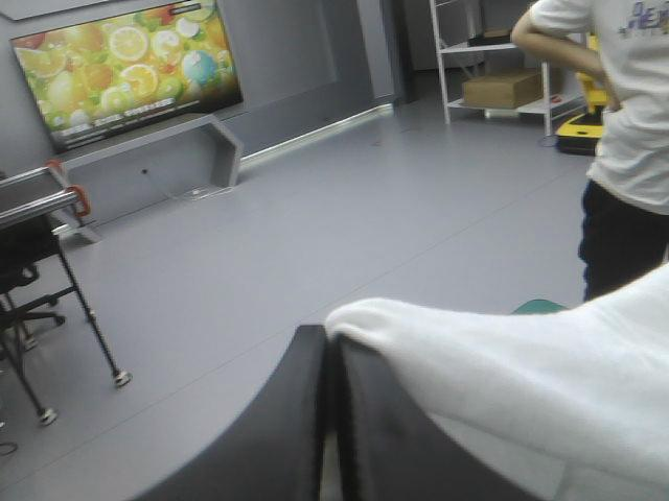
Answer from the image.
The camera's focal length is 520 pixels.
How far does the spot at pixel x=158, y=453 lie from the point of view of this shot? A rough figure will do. Approximately 225 cm
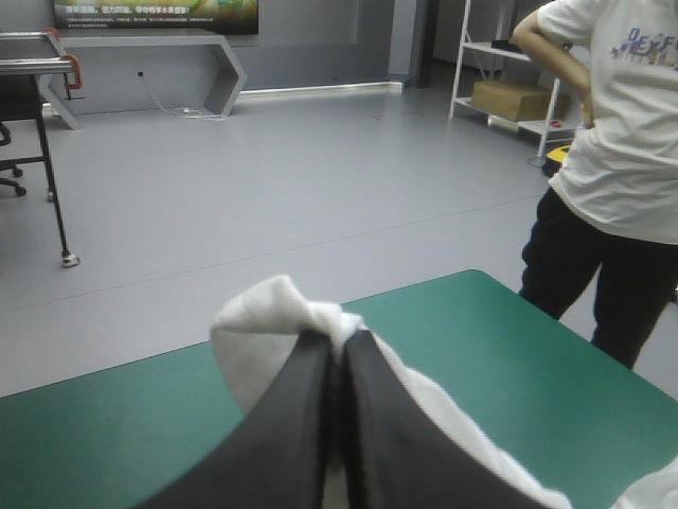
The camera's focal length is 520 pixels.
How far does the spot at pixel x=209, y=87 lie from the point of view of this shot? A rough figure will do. Approximately 562 cm
